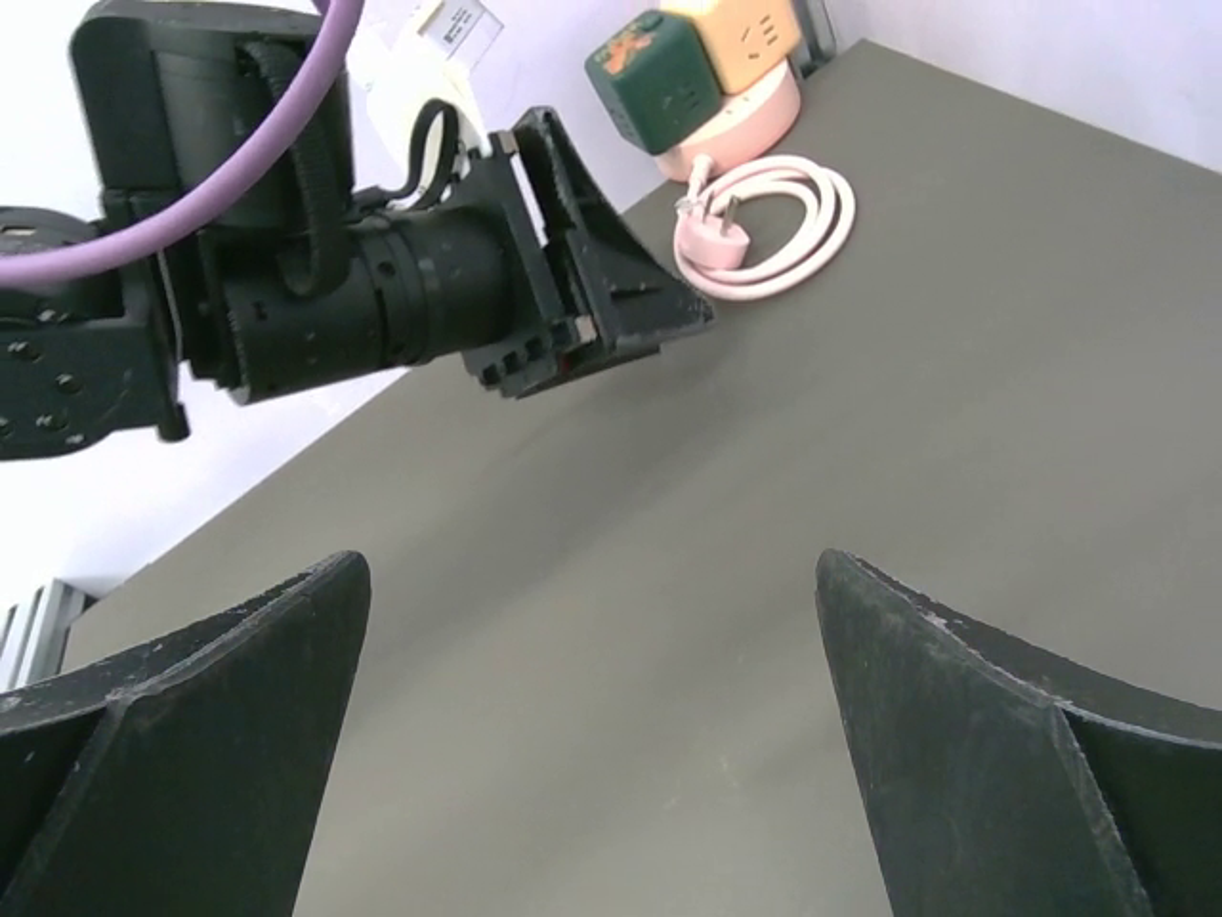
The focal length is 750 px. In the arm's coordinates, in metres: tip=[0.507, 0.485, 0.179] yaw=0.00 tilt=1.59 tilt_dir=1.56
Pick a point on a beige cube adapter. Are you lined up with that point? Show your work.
Beige cube adapter: at (749, 37)
Spot straight below the gripper: (793, 785)
Offset right in the picture ≈ 0.062 m, after correcting for the viewing angle (in raw pixels, the point is left of the landing spot)
Offset up in the picture ≈ 0.383 m
Picture right, in the arm's axes = (cos(yaw), sin(yaw)) = (cos(0.00), sin(0.00)) = (1.000, 0.000)
Picture up, in the arm's axes = (-sin(yaw), cos(yaw)) = (0.000, 1.000)
Move = offset right × picture right + offset up × picture up = 0.062 × (1.000, 0.000) + 0.383 × (0.000, 1.000) = (0.062, 0.383) m
Goal = tip + move = (0.507, 0.485) + (0.062, 0.383) = (0.569, 0.868) m
Length of the move = √(0.062² + 0.383²) = 0.388 m
Lined up (within 0.02 m)? 0.388 ≥ 0.02, so no
